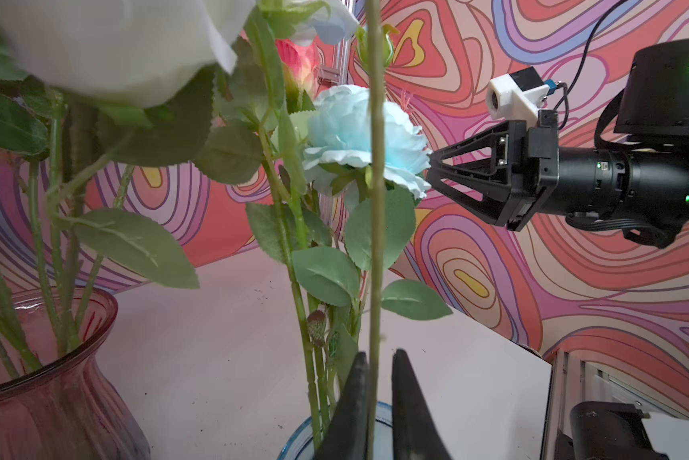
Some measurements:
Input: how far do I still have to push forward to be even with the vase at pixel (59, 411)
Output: 57 millimeters
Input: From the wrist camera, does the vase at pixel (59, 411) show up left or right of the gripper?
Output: Left
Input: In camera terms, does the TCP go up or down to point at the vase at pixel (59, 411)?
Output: Down
